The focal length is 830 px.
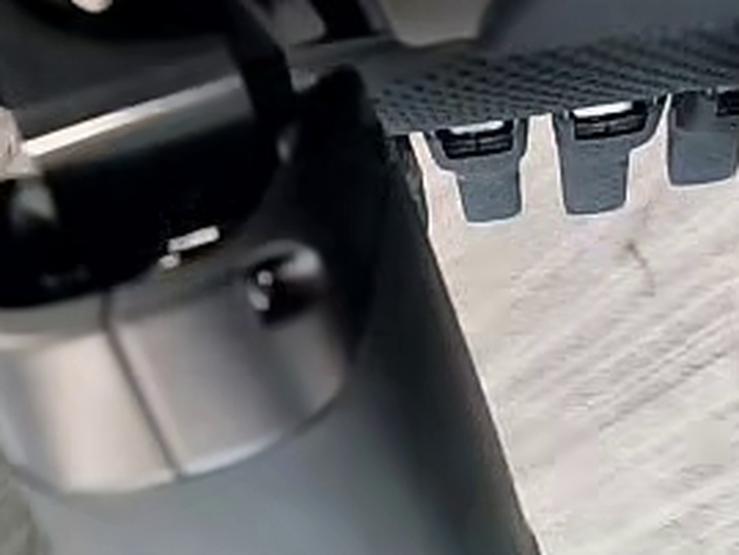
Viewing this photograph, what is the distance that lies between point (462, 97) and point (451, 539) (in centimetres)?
4.4

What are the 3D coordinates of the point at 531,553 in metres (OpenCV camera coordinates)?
(0.015, 0.026, 0.074)

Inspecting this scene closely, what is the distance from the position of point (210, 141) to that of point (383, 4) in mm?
15

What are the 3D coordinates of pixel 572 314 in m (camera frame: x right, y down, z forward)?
(0.177, 0.033, 0.705)

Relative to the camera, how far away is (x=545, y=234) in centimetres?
70.4

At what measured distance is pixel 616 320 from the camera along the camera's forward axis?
688 mm

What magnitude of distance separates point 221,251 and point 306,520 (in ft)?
0.059

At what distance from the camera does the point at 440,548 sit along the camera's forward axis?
2.31 inches

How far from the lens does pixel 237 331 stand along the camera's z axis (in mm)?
49

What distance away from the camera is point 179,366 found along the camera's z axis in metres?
0.049

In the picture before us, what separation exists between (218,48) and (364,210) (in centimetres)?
1.4

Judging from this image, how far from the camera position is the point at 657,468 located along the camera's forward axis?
2.275ft

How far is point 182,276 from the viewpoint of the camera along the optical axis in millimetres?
49

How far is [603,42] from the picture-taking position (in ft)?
0.242

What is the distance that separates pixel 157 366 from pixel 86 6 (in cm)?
2.4

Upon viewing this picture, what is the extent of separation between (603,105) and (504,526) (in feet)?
0.171

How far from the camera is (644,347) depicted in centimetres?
68.1

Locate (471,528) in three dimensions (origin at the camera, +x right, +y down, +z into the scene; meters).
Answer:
(0.008, 0.019, 0.061)
